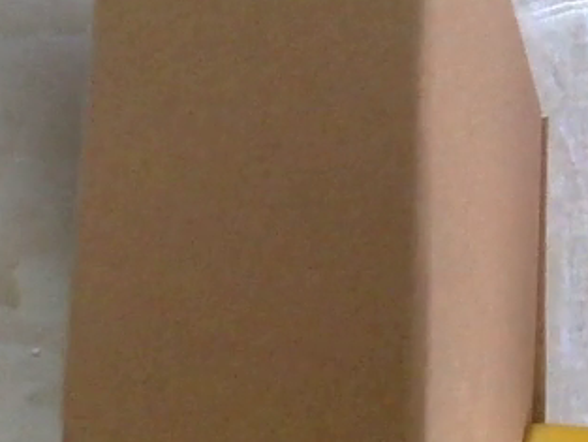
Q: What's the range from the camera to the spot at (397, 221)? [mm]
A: 70
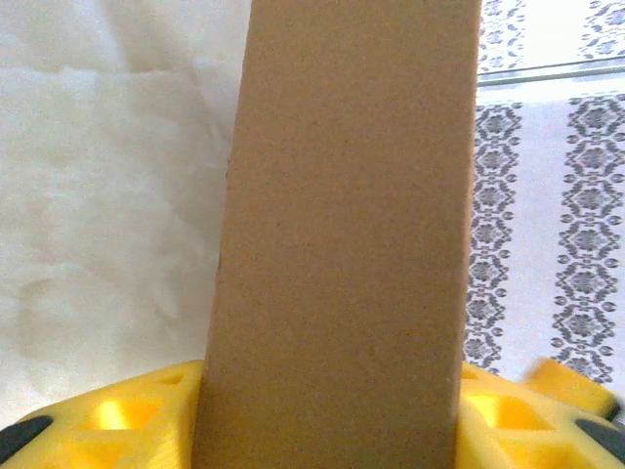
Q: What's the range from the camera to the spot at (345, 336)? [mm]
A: 66
